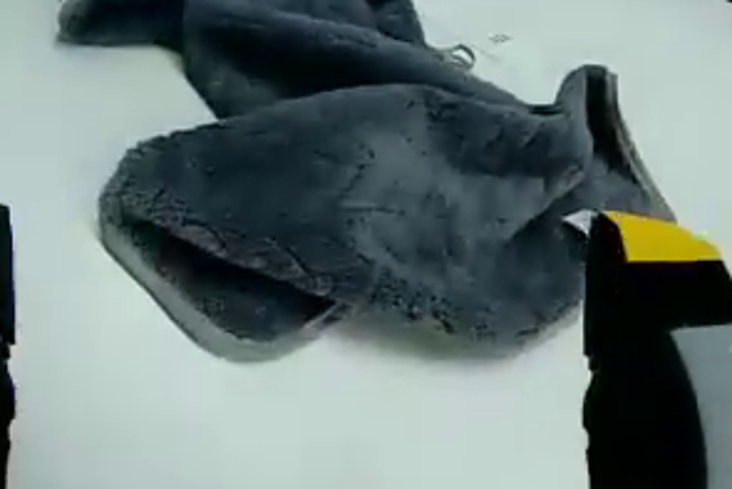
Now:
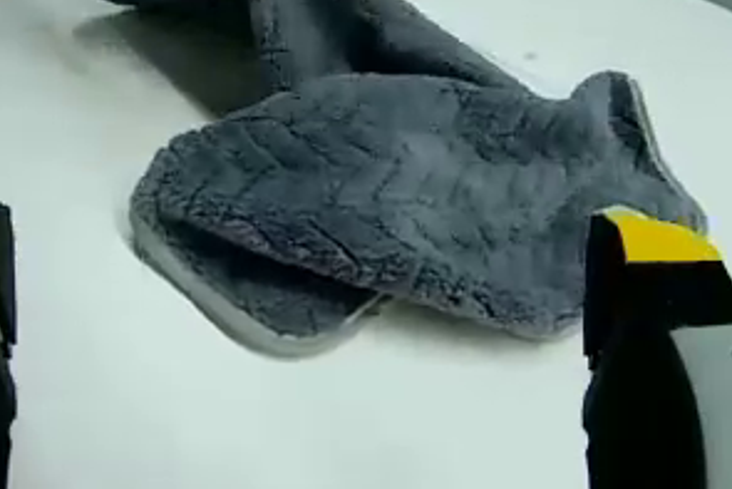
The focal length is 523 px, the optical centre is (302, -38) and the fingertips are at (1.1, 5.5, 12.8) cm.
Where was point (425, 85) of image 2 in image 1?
[394, 97]
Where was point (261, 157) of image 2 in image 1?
[226, 164]
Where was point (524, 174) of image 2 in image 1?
[496, 187]
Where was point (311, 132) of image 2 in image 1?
[277, 142]
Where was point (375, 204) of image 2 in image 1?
[335, 217]
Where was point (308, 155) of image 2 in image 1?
[273, 163]
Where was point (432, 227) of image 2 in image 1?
[395, 239]
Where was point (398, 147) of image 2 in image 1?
[363, 157]
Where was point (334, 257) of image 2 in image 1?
[289, 269]
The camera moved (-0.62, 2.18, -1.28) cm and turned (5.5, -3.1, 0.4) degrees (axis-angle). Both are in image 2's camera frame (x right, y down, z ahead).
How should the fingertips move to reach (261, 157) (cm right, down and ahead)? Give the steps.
Same point in image 1: (226, 164)
Lens distortion: small
Corrected for the turn = (226, 164) rotated by (-5.5, 3.1, -0.4) degrees = (254, 223)
Shift in y = 223 - 157 = 66 px
Pixels from centre = 223 - (-38) = 261 px
Depth = (focal length × move down - pixels from centre × move ahead) / shift = (523 × 2.18 - 261 × (-1.28)) / 66 = (1140.14 - (-334.08)) / 66 = 1474.22 / 66 = 22.3 cm
Right of the camera ≈ -1.8 cm
Down from the camera ≈ 8.8 cm
From the fingertips = (right, down, depth) - fingertips = (-1.8, 8.8, 22.3) - (1.1, 5.5, 12.8) = (-2.9, 3.3, 9.5) cm
Between the fingers? no
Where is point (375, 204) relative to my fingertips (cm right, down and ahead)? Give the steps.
Same point in image 1: (335, 217)
Lens distortion: large, but it mostly cancels out here
Corrected for the turn = (335, 217) rotated by (-5.5, 3.1, -0.4) degrees = (368, 284)
Shift in y = 284 - 204 = 80 px
Pixels from centre = 284 - (-38) = 322 px
Depth = (focal length × move down - pixels from centre × move ahead) / shift = (523 × 2.18 - 322 × (-1.28)) / 80 = (1140.14 - (-412.16)) / 80 = 1552.3 / 80 = 19.4 cm
Right of the camera ≈ 3.0 cm
Down from the camera ≈ 9.8 cm
From the fingertips = (right, down, depth) - fingertips = (3.0, 9.8, 19.4) - (1.1, 5.5, 12.8) = (1.9, 4.3, 6.6) cm
Between the fingers? no
